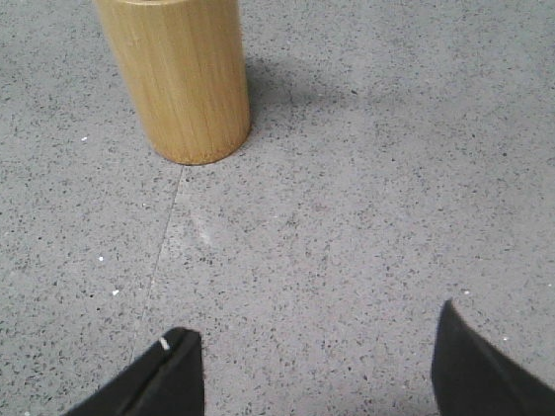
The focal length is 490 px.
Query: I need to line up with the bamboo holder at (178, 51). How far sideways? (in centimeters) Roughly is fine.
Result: 7 cm to the left, approximately.
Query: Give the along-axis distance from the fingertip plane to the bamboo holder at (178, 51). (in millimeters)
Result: Approximately 188 mm.
